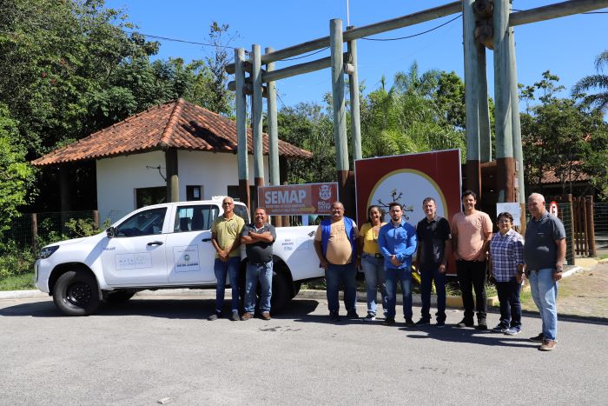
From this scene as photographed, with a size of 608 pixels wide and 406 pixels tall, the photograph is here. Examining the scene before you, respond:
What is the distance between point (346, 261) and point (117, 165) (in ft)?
36.9

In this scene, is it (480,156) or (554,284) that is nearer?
(554,284)

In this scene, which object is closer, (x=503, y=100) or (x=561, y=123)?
(x=503, y=100)

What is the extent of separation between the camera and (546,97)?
26031mm

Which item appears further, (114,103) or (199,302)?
(114,103)

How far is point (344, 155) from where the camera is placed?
10859 millimetres

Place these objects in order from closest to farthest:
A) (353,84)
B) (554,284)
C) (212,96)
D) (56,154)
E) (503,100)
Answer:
(554,284), (503,100), (353,84), (56,154), (212,96)

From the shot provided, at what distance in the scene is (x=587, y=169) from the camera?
80.3 ft

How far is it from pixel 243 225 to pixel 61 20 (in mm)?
15438

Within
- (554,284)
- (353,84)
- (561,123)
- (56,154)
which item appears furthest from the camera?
(561,123)

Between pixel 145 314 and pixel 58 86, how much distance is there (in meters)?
13.2

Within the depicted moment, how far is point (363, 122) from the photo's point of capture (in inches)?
962

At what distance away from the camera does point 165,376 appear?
17.5ft

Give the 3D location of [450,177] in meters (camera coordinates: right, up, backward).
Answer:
(2.51, 0.43, -9.37)

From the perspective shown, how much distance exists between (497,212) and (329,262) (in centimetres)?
307

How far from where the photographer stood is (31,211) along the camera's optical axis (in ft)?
63.3

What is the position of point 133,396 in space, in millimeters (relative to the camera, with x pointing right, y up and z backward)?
(-1503, -1698, -4809)

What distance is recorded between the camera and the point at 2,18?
17562 millimetres

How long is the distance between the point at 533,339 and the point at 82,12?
23.3m

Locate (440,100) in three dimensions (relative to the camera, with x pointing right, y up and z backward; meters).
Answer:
(7.53, 5.64, -30.06)

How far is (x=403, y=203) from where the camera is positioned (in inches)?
392

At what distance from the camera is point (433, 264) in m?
7.20

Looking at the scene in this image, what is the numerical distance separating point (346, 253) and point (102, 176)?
11.8 meters
